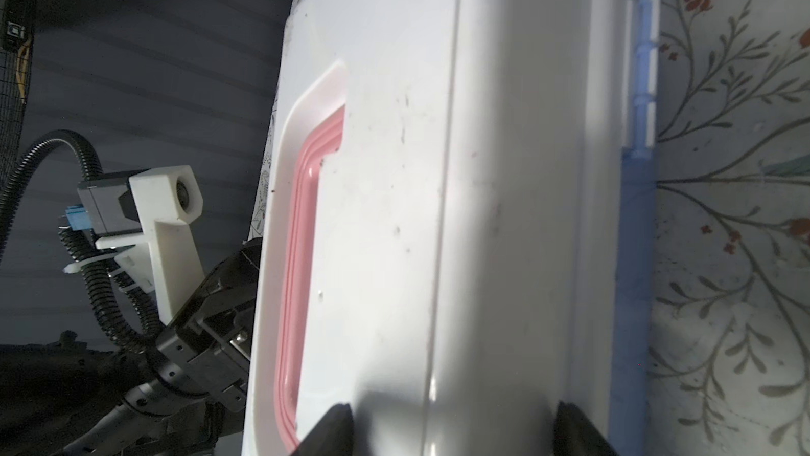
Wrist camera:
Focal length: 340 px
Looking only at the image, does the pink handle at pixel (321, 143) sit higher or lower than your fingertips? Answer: higher
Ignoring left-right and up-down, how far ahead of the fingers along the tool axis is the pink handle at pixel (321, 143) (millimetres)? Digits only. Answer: 79
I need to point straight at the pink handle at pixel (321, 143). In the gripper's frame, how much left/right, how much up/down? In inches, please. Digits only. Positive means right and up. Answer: (-2.1, 2.1)
